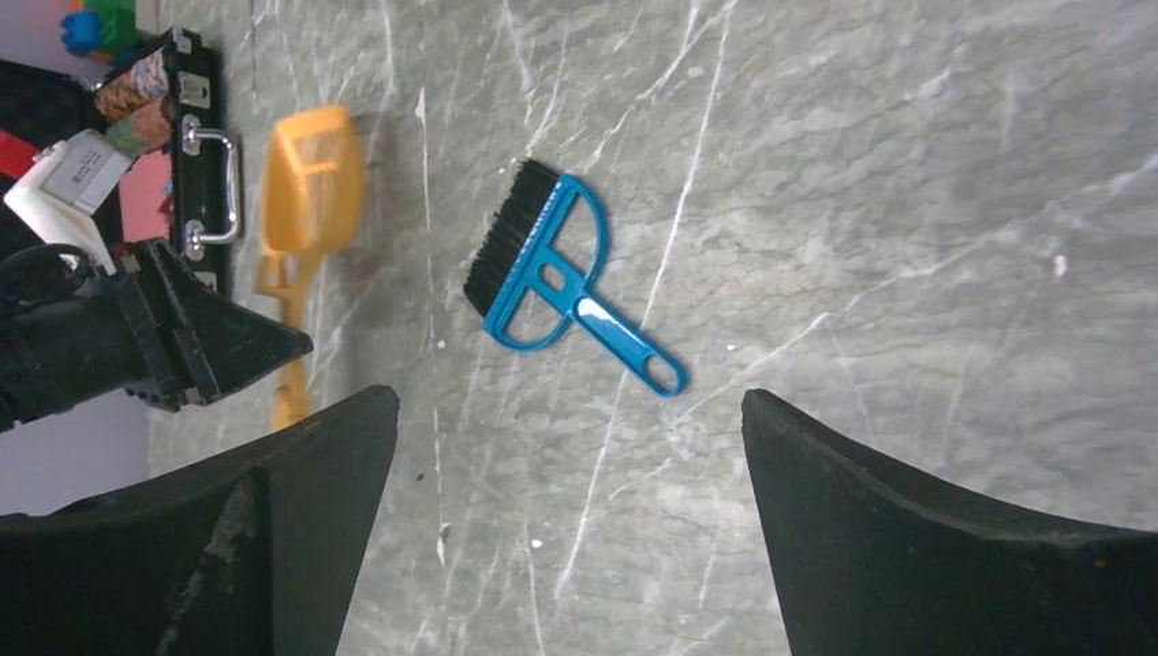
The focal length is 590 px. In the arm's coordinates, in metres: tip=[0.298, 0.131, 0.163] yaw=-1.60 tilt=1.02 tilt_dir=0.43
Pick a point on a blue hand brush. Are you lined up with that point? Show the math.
Blue hand brush: at (516, 256)
Where the gripper would land if lowered straight down: (771, 365)
Gap right in the image ~ -0.152 m
Gap up in the image ~ 0.059 m
Image right, in the arm's axes = (cos(yaw), sin(yaw)) = (cos(-1.60), sin(-1.60)) = (-0.029, -1.000)
Image up, in the arm's axes = (-sin(yaw), cos(yaw)) = (1.000, -0.029)
Move = gap right * image right + gap up * image up = -0.152 * (-0.029, -1.000) + 0.059 * (1.000, -0.029) = (0.063, 0.150) m
New position = tip + move = (0.298, 0.131) + (0.063, 0.150) = (0.361, 0.281) m
Distance to move = sqrt(0.063**2 + 0.150**2) = 0.163 m
Lined up (within 0.02 m)? 0.163 >= 0.02, so no
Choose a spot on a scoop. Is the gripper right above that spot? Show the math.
Scoop: at (316, 176)
Where the gripper would land if lowered straight down: (771, 365)
Gap right in the image ~ -0.310 m
Gap up in the image ~ 0.121 m
Image right, in the arm's axes = (cos(yaw), sin(yaw)) = (cos(-1.60), sin(-1.60)) = (-0.029, -1.000)
Image up, in the arm's axes = (-sin(yaw), cos(yaw)) = (1.000, -0.029)
Move = gap right * image right + gap up * image up = -0.310 * (-0.029, -1.000) + 0.121 * (1.000, -0.029) = (0.130, 0.306) m
New position = tip + move = (0.298, 0.131) + (0.130, 0.306) = (0.428, 0.437) m
Distance to move = sqrt(0.130**2 + 0.306**2) = 0.332 m
Lined up (within 0.02 m)? 0.332 >= 0.02, so no
